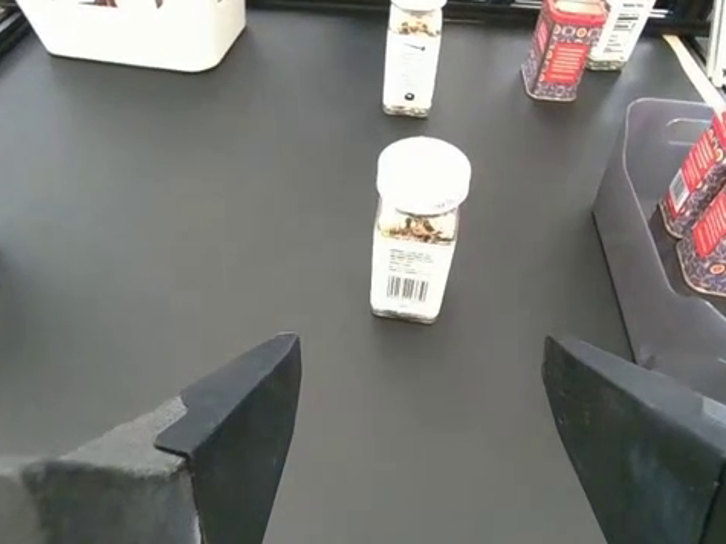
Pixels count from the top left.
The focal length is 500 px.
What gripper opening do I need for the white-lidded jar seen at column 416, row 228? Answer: 4.1 centimetres.
